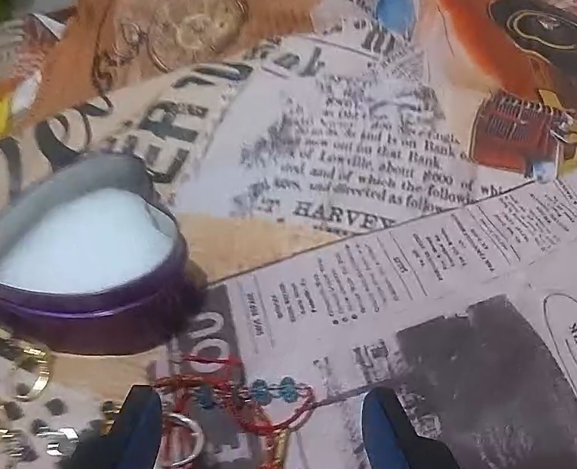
I'm trying to tell which is farther from the camera, pixel (501, 218) or pixel (480, 382).
Options: pixel (480, 382) | pixel (501, 218)
pixel (501, 218)
Along the optical axis, what's the offset from the bedspread located at (501, 272) to pixel (89, 126)?
Options: 24cm | 65cm | 39cm | 14cm
14cm
Is pixel (510, 318) less than 9.5cm away from where the picture was taken?
Options: No | Yes
No
Let me check the distance from pixel (158, 164) to the bedspread located at (501, 272).
Options: 34cm | 20cm
20cm
Depth of pixel (158, 164) from the viewer?
Options: 19cm | 27cm
27cm
